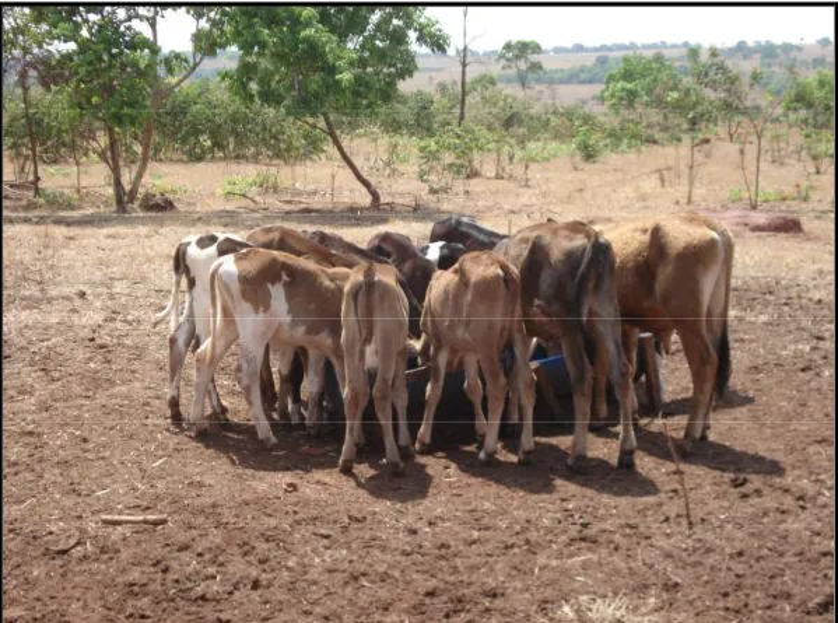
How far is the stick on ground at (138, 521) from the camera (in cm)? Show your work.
Opposite edges: (99, 520), (168, 520)
True size: about 34.2 cm
Size in the image = 168 - 99 = 69 px
Focal length: about 1010 px
Distance = focal length * true size / size in the image = 1010 * 34.2 / 69 = 500.6 cm
